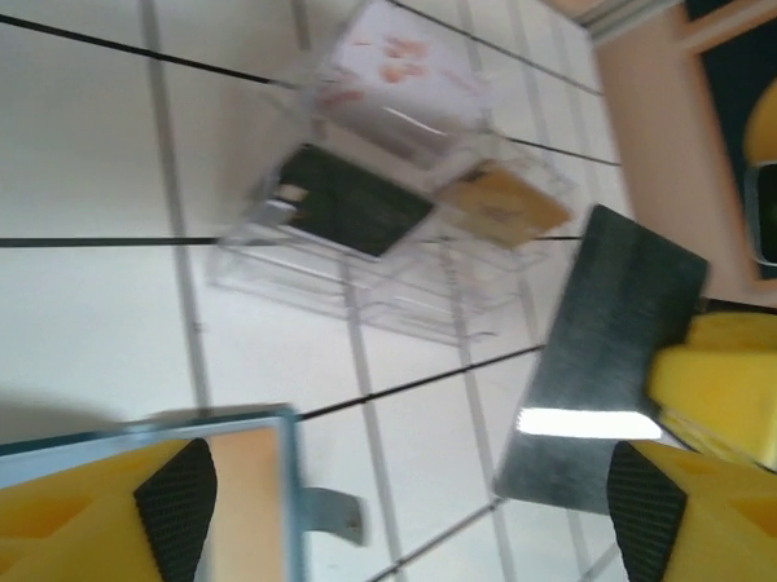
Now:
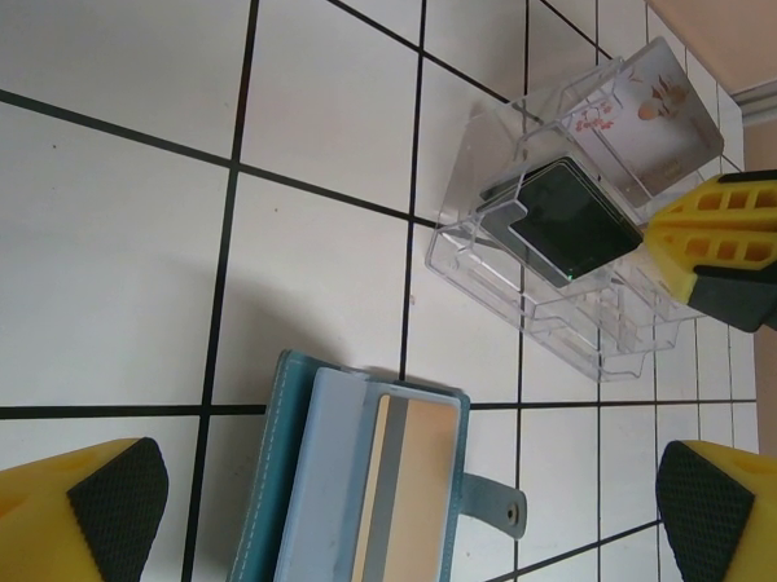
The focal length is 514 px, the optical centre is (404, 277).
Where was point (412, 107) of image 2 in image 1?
[153, 119]
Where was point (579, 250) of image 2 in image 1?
[373, 230]
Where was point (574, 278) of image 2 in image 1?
[382, 258]
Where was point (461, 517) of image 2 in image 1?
[312, 534]
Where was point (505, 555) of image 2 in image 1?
[379, 553]
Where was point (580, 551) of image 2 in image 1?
[473, 520]
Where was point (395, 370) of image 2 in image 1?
[192, 407]
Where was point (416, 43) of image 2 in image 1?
[140, 46]
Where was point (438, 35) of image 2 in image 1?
[173, 31]
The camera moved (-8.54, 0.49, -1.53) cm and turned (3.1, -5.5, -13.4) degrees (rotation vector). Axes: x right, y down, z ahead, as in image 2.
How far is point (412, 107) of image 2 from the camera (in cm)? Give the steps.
In image 1: (153, 119)
Lens distortion: small
Without the rotation = (153, 119) rotated by (-3.1, 5.5, 13.4) degrees = (252, 109)
Parallax in x = 252 − 412 = -160 px
Pixels from centre = 252 − 404 = -152 px
Depth = (focal length × move right − pixels from centre × move ahead) / parallax = (514 × (-8.54) − (-152) × (-1.53)) / (-160) = (-4389.56 − 232.56) / (-160) = -4622.12 / (-160) = 28.9 cm
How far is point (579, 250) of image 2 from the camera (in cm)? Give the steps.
In image 1: (373, 230)
Lens distortion: small
Without the rotation = (373, 230) rotated by (-3.1, 5.5, 13.4) degrees = (430, 258)
Parallax in x = 430 − 579 = -149 px
Pixels from centre = 430 − 404 = 26 px
Depth = (focal length × move right − pixels from centre × move ahead) / parallax = (514 × (-8.54) − 26 × (-1.53)) / (-149) = (-4389.56 − (-39.78)) / (-149) = -4349.78 / (-149) = 29.2 cm
